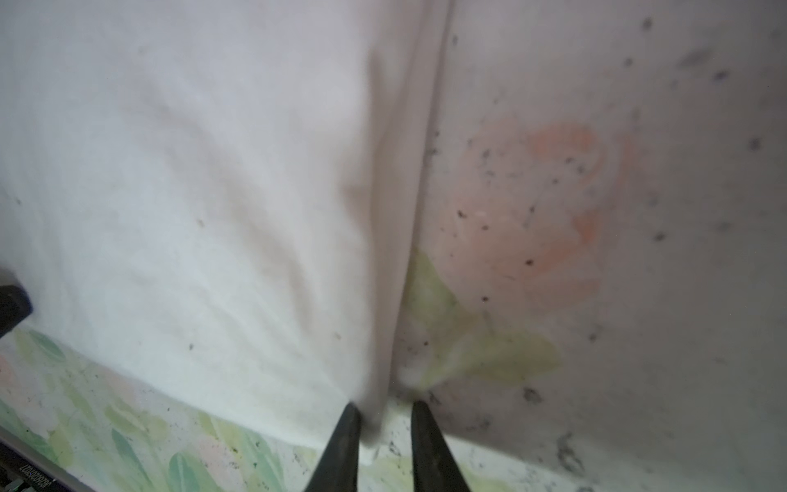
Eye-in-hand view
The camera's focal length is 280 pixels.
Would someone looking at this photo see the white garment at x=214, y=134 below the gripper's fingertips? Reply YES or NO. NO.
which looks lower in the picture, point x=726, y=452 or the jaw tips In the picture, point x=726, y=452 appears lower than the jaw tips.
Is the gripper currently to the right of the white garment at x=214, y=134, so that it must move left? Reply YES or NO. YES.
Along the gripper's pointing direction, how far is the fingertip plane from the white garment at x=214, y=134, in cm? I'd say 1.5 centimeters.
